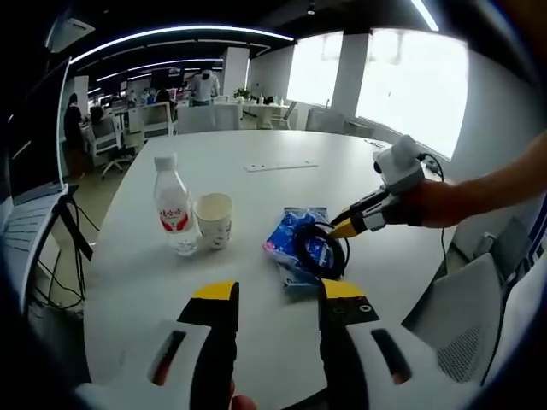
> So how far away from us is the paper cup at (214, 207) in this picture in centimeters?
29.5 cm or so.
